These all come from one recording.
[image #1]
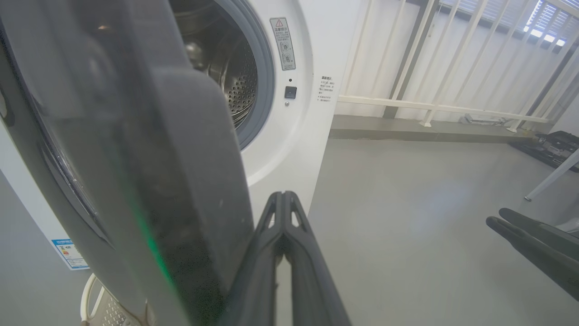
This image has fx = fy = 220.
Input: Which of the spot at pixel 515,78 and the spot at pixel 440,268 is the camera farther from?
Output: The spot at pixel 515,78.
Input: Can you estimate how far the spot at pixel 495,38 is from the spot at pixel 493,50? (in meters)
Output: 0.08 m.
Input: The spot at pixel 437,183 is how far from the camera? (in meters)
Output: 1.08 m.
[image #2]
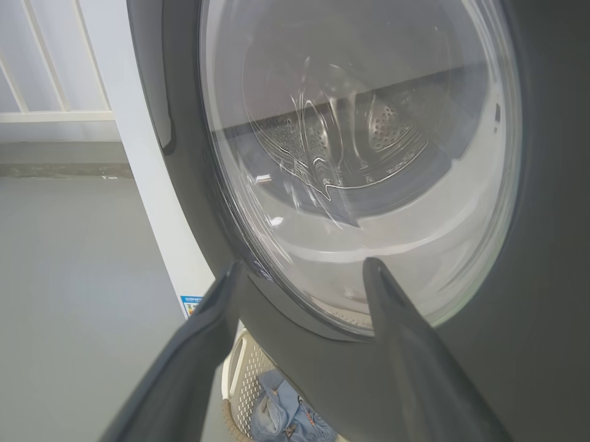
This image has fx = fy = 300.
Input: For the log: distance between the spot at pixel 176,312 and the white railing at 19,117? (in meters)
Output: 1.03 m.
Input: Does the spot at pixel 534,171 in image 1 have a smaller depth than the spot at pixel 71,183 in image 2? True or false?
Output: False.
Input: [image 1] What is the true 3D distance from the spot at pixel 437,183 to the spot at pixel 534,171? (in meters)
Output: 0.89 m.
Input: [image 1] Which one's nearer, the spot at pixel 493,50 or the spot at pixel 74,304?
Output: The spot at pixel 74,304.
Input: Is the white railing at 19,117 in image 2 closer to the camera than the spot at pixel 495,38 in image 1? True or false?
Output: True.
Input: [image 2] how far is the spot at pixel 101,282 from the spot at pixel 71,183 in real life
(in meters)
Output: 0.61 m.
